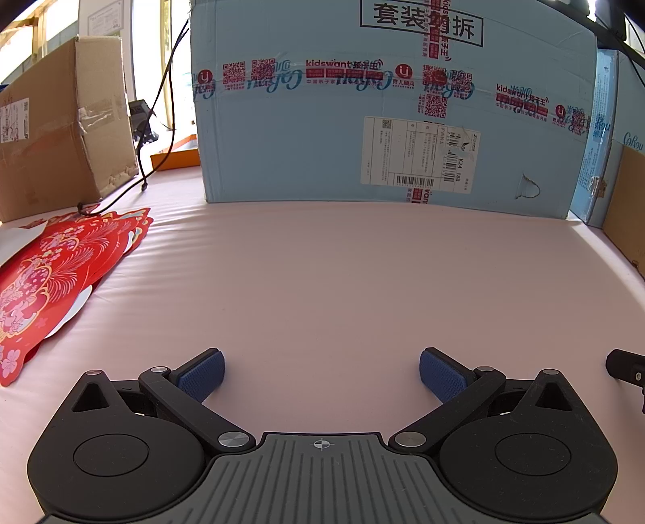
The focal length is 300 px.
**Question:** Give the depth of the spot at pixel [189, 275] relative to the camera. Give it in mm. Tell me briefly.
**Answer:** Close to 217 mm.

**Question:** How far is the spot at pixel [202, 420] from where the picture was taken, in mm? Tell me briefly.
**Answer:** I'd estimate 66 mm.

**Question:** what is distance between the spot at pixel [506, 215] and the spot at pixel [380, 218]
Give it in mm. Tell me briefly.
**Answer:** About 165 mm apart.

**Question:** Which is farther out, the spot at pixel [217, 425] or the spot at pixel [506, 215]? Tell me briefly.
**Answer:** The spot at pixel [506, 215] is the farther one.

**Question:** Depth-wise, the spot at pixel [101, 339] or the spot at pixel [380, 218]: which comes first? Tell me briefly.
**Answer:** It looks like the spot at pixel [101, 339] is nearer.

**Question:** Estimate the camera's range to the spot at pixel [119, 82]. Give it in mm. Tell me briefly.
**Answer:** Looks like 340 mm.

